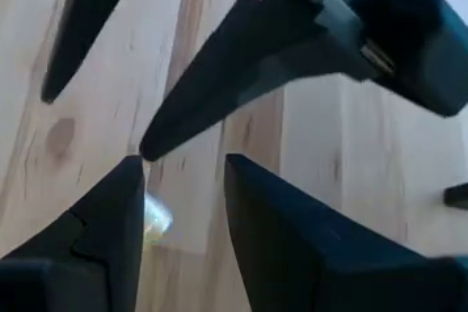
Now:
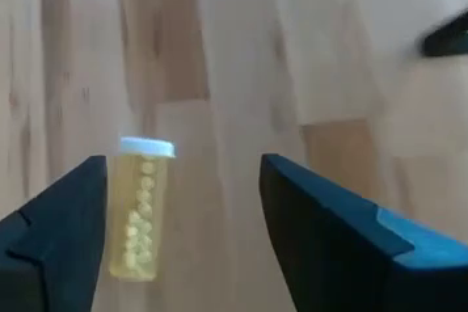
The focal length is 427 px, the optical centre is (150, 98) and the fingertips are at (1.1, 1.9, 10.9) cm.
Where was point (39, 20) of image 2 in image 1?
[162, 97]
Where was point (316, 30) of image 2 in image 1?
[366, 163]
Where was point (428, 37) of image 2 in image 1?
[450, 190]
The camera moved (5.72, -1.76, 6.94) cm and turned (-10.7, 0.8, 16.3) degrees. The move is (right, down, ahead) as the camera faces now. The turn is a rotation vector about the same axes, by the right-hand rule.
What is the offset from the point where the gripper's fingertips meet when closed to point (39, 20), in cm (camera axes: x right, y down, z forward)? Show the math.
In image 1: (162, 97)
Lens distortion: small
With the camera's turn undone = (162, 97) rotated by (10.7, -0.8, -16.3) degrees = (144, 15)
Parallax in x = 144 - 39 = 105 px
Pixels from centre = 144 - 150 = -6 px
Depth = (focal length × move right - pixels from centre × move ahead) / parallax = (427 × 5.72 - (-6) × 6.94) / 105 = (2442.44 - (-41.64)) / 105 = 2484.08 / 105 = 23.7 cm
Right of the camera = (x - centre x) × depth / focal length = (39 - 150) × 23.7 / 427 = -6.2 cm
Down from the camera = (y - centre y) × depth / focal length = (20 - 98) × 23.7 / 427 = -4.3 cm
From the fingertips = (right, down, depth) - fingertips = (-6.2, -4.3, 23.7) - (1.1, 1.9, 10.9) = (-7.3, -6.2, 12.8) cm
If I closed now, would that point be between the fingertips? no
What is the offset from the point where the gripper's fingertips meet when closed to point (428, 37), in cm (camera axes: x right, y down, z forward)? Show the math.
In image 1: (450, 190)
Lens distortion: small, but the parallax is too slight for a reliable depth
Depth by eye ≈ 22.0 cm
Right of the camera ≈ 14.5 cm
Down from the camera ≈ -3.2 cm
From the fingertips = (right, down, depth) - fingertips = (14.5, -3.2, 22.0) - (1.1, 1.9, 10.9) = (13.4, -5.1, 11.1) cm
If I closed now, would that point be between the fingertips? no
